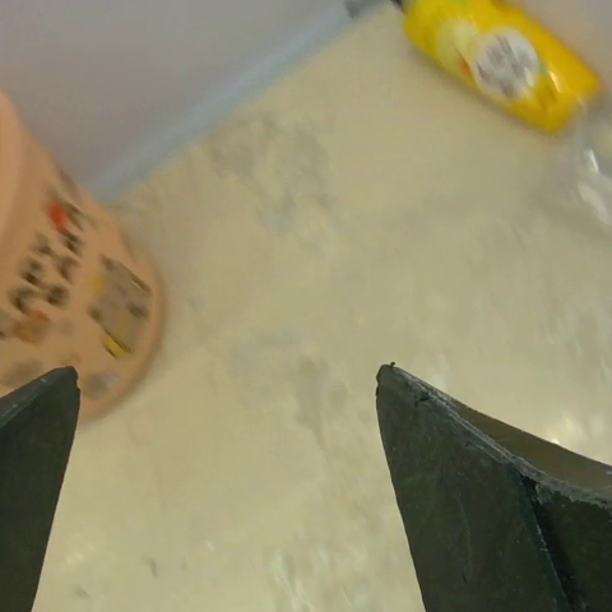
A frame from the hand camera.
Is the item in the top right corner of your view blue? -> No, it's yellow.
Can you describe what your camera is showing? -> Two dark gripper fingers are over a pale, scuffed surface, with part of a peach-coloured container with printed pictures on the left and a yellow bottle or packet at the top right.
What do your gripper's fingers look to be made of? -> They look like dark plastic or rubber.
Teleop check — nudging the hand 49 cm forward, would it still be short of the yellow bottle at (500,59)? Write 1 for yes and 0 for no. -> 0
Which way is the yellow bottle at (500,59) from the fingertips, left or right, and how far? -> Right: 22.1 cm
